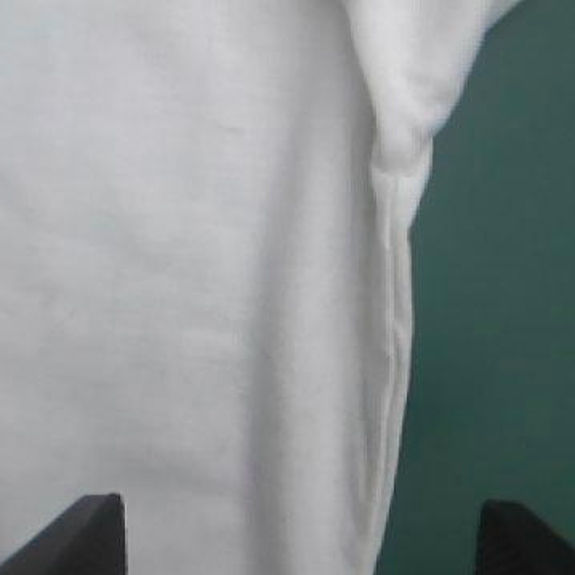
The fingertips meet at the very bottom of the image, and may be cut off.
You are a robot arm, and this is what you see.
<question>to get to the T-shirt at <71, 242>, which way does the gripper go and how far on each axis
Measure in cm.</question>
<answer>Left 5.3 cm, up 3.1 cm, forward 7.8 cm.</answer>
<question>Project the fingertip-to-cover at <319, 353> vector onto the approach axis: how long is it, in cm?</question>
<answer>7.3 cm.</answer>
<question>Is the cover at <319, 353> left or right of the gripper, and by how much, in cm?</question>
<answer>Right 0.5 cm.</answer>
